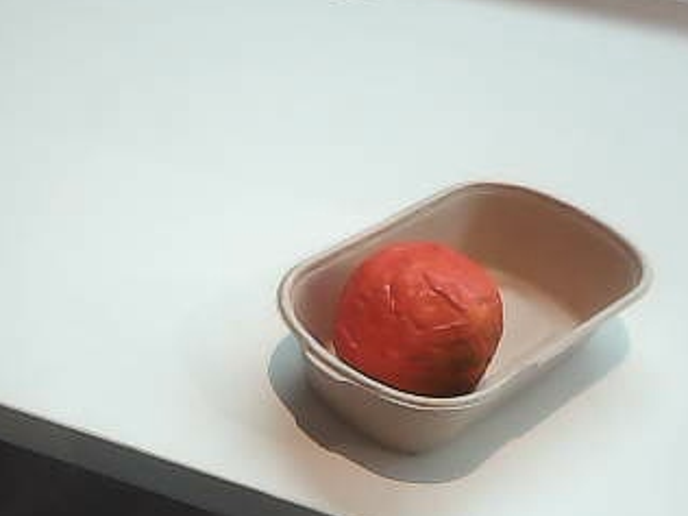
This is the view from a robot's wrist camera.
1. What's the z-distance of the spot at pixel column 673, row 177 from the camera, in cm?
66.8 cm
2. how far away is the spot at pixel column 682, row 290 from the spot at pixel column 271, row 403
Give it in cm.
25.0 cm
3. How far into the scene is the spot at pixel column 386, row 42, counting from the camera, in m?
0.782 m
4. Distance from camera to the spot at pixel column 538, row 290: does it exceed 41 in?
No
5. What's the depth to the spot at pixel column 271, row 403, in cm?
45.4 cm
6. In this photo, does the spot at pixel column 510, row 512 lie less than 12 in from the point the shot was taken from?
No
